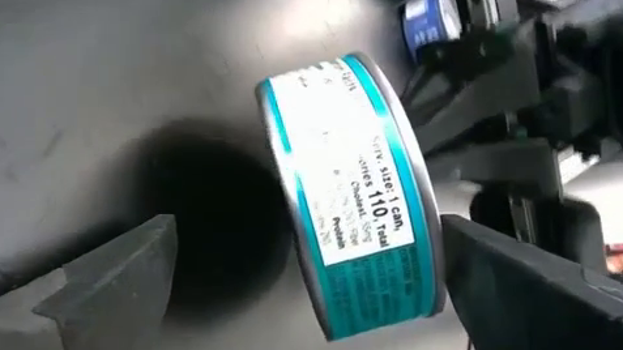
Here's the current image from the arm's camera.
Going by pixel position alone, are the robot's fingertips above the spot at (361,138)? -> No.
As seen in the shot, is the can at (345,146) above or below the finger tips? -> In the shot, the can at (345,146) is above the finger tips.
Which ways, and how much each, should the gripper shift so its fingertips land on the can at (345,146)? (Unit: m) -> The move is 0.008 meters right, 0.023 meters up and 0.000 meters forward.
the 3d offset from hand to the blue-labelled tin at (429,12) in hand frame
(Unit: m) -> Looks like 0.118 meters right, 0.050 meters up and 0.264 meters forward.
